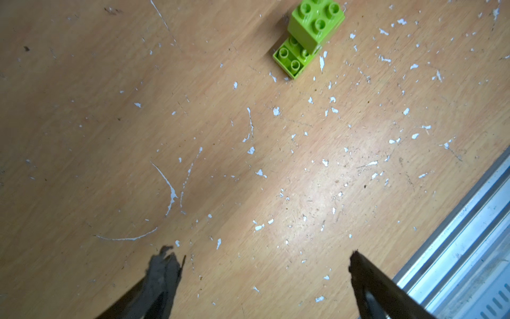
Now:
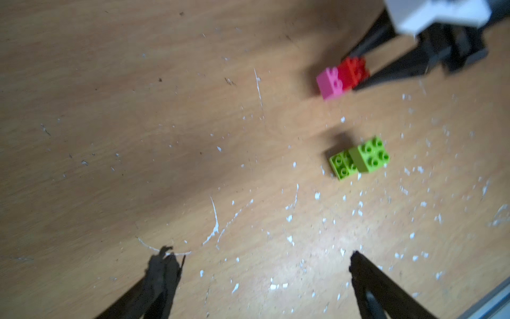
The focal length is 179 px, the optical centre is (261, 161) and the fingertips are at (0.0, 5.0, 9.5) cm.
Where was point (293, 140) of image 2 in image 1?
[224, 54]
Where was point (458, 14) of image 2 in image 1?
out of view
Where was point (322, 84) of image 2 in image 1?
out of view
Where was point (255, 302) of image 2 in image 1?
[245, 248]
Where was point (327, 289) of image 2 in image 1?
[319, 207]
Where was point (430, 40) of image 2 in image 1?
out of view
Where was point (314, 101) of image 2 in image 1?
out of view
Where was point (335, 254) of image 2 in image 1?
[317, 168]
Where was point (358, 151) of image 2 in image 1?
[296, 20]
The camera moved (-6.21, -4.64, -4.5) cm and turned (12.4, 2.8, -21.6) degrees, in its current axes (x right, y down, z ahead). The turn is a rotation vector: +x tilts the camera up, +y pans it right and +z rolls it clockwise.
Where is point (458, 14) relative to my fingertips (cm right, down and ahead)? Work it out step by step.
Match in image 1: out of view, so can't triangulate
Depth ≈ 11.5 cm
Right of the camera ≈ 12.7 cm
Down from the camera ≈ -9.0 cm
From the fingertips = (right, down, depth) - fingertips = (12.7, -9.0, 11.5) - (0.0, 5.0, 9.5) = (12.7, -14.0, 2.0) cm
Between the fingers? no
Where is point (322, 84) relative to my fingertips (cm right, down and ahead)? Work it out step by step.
Match in image 1: out of view, so can't triangulate
Depth ≈ 24.6 cm
Right of the camera ≈ 8.5 cm
Down from the camera ≈ -10.0 cm
From the fingertips = (right, down, depth) - fingertips = (8.5, -10.0, 24.6) - (0.0, 5.0, 9.5) = (8.5, -15.0, 15.1) cm
Between the fingers? no
